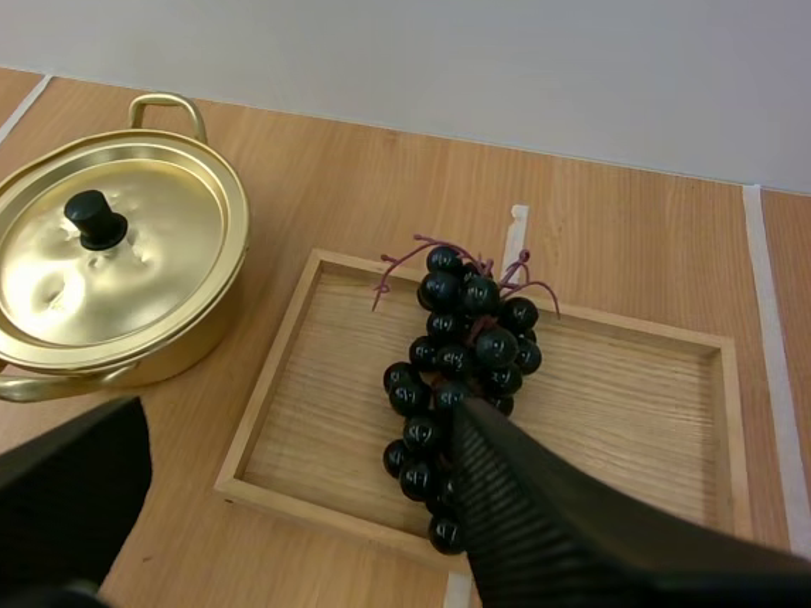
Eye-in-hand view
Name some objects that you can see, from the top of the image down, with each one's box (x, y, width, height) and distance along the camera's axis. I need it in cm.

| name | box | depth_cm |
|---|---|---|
| black grape bunch | [372, 235, 187, 319] | 28.0 |
| wooden tray | [217, 249, 533, 321] | 31.0 |

